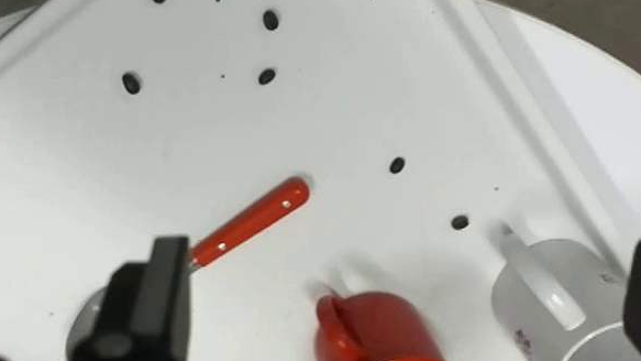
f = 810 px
Work out how far the spoon seen at 230,239 is from the camera's viewpoint.
About 519 mm
Pick the nearer of the tray seen at 22,218 and the point at 293,350.
The tray seen at 22,218
Between the point at 6,78 and the point at 195,354, which is at greater depth?
The point at 195,354
What's the length of the vector from the point at 280,155 to the tray seen at 22,218?
About 165 mm
Compute the depth of the point at 544,319 in camera coordinates.
About 508 mm
